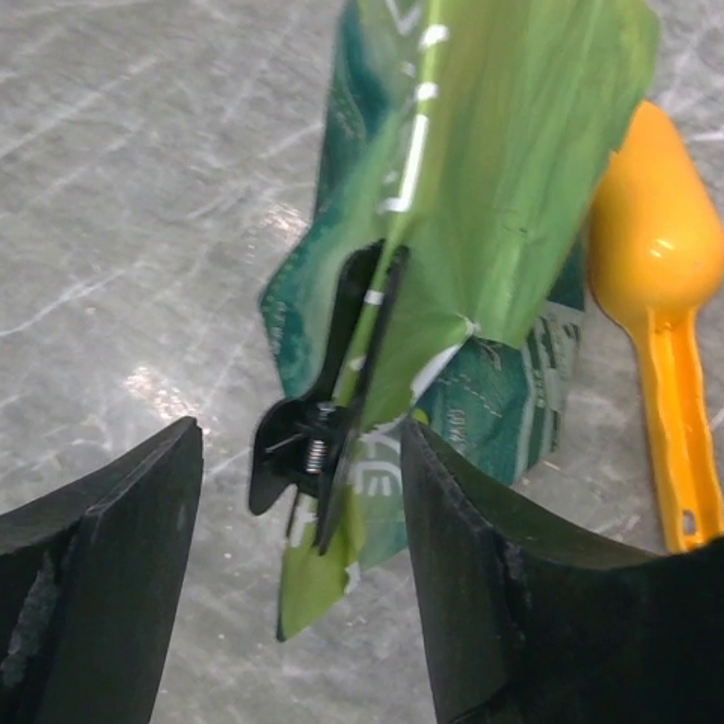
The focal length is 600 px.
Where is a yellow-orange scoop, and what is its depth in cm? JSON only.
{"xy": [659, 240], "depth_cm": 27.3}
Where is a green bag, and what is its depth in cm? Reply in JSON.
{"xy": [478, 113], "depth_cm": 16.0}
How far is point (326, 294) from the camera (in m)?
0.19
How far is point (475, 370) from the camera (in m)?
0.22
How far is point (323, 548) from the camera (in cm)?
18.0
